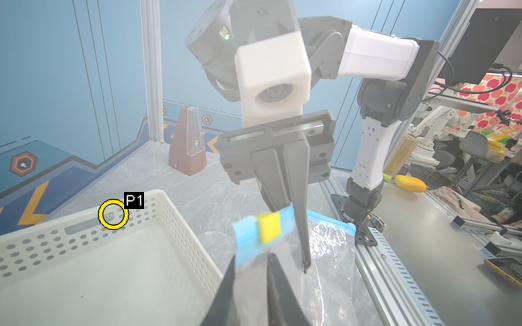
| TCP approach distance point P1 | 0.211 m |
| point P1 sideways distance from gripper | left by 0.277 m |
